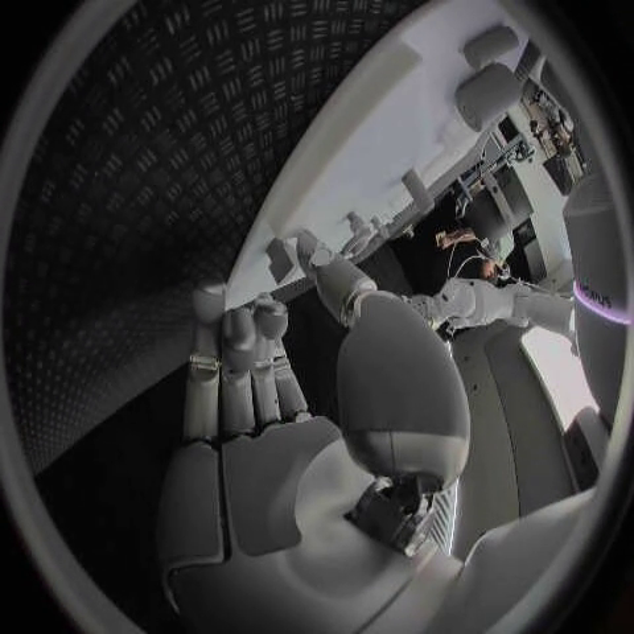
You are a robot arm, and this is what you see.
Operator: the camera and the spot at pixel (276, 272) more than 0.07 m apart? (yes/no)
Robot: Yes
Operator: the camera and the spot at pixel (422, 206) more than 0.07 m apart? (yes/no)
Robot: Yes
Operator: the camera and the spot at pixel (353, 138) more than 0.1 m apart? (yes/no)
Robot: No
Operator: the camera and the spot at pixel (190, 255) more than 0.19 m apart? (yes/no)
Robot: No
Operator: the camera and the spot at pixel (363, 130) more than 0.095 m apart? (yes/no)
Robot: No
Operator: the camera and the spot at pixel (263, 156) more than 0.03 m apart? (yes/no)
Robot: Yes
Operator: Checking: how far is the spot at pixel (173, 270) from the spot at pixel (276, 272)? Use metres. A rough figure will do.
Robot: 0.07 m
